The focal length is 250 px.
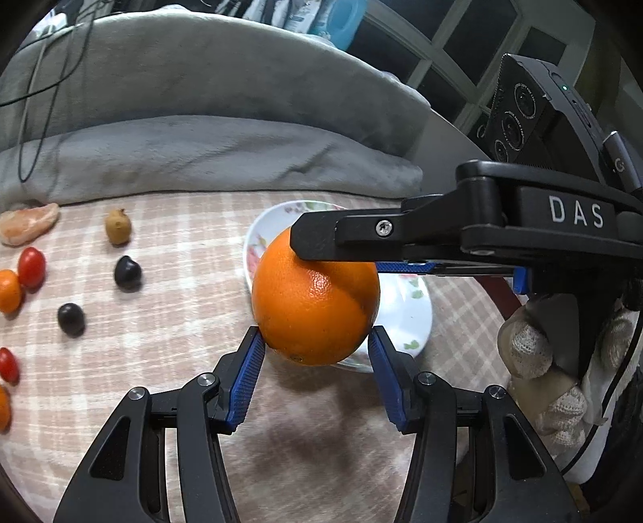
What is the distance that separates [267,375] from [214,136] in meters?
0.244

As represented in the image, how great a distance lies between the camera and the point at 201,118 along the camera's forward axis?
0.219m

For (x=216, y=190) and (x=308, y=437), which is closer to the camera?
(x=308, y=437)

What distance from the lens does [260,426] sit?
0.422 ft

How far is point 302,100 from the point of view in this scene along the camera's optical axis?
26.9 centimetres

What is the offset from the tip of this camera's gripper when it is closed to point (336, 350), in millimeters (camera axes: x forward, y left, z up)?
(-31, -9, 0)

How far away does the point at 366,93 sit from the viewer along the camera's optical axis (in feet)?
0.956

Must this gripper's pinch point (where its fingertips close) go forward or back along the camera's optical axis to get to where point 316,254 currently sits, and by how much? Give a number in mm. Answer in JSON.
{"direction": "back", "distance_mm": 39}

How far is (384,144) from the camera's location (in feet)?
1.273

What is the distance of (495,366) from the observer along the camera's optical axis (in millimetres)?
244

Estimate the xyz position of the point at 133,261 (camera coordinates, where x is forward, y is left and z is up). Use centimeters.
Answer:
(14.7, 13.5, 0.4)

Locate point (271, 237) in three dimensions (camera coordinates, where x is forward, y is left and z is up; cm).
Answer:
(20.9, 3.8, 2.6)

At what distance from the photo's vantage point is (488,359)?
0.247m

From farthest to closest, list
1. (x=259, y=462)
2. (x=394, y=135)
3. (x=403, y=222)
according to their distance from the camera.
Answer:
1. (x=394, y=135)
2. (x=259, y=462)
3. (x=403, y=222)

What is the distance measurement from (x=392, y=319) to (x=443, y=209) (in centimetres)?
17.8

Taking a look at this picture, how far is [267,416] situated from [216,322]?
76mm

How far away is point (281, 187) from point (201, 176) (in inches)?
4.10

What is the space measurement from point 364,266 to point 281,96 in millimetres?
267

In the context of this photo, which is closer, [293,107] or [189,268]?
[189,268]

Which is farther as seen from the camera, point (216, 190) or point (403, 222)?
point (216, 190)

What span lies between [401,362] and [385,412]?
0.111m

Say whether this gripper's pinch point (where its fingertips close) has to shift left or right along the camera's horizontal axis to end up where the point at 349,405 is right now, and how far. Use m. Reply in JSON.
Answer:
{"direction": "right", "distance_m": 0.024}

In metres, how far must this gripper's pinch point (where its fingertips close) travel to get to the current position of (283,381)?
0.055

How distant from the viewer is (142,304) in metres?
0.148

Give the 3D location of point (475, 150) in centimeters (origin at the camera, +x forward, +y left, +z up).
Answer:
(52.4, -43.8, 32.1)

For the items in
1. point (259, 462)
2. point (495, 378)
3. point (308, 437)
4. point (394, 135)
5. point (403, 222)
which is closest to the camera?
point (403, 222)

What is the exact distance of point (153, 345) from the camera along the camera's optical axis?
0.442ft
